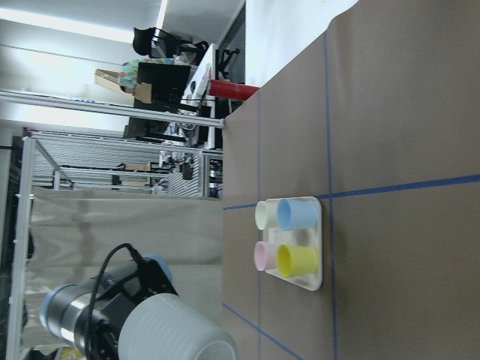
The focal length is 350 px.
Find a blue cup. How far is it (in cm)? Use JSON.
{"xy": [295, 214], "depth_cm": 76.8}
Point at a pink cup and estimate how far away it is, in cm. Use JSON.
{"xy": [265, 250], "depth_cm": 87.4}
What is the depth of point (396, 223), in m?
0.593
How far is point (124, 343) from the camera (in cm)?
36.2
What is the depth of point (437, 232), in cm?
51.8
